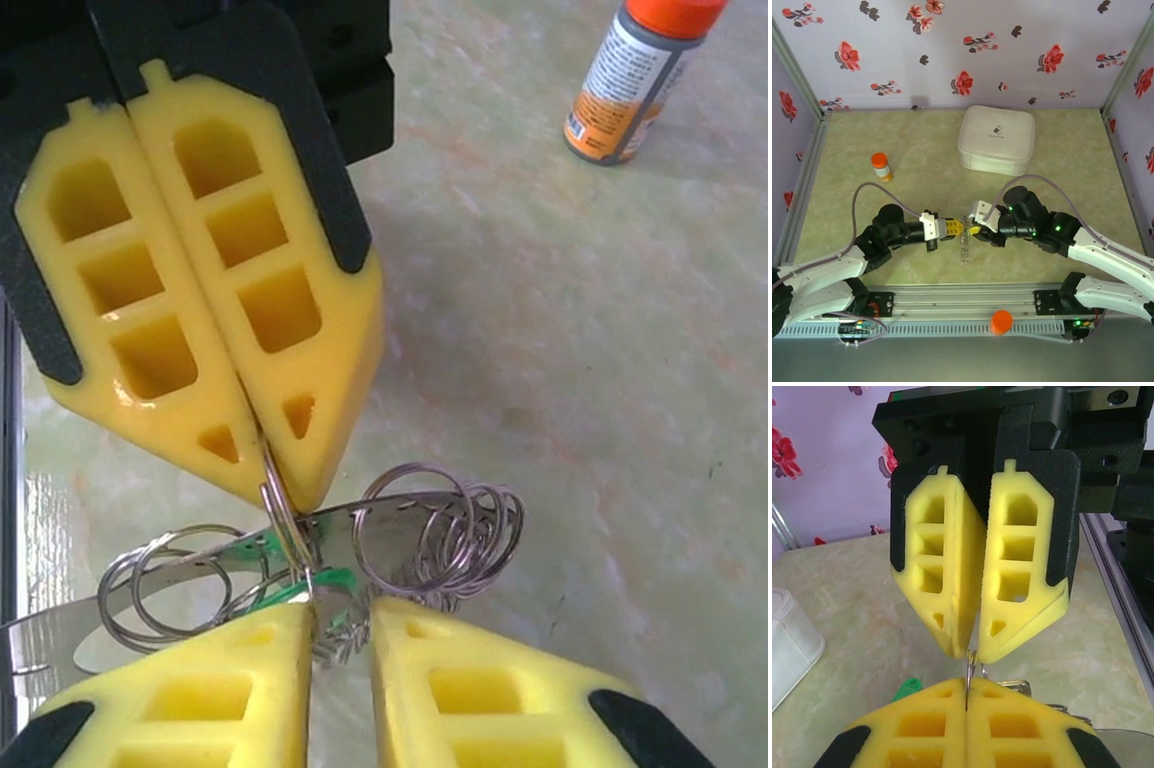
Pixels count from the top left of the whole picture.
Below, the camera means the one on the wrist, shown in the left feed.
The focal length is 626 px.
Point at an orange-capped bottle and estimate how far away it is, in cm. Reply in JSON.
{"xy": [637, 73], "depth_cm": 36.5}
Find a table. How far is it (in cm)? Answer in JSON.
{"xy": [645, 352], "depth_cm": 34.9}
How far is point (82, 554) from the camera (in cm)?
27.0
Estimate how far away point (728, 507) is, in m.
0.306
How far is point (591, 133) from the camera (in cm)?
40.8
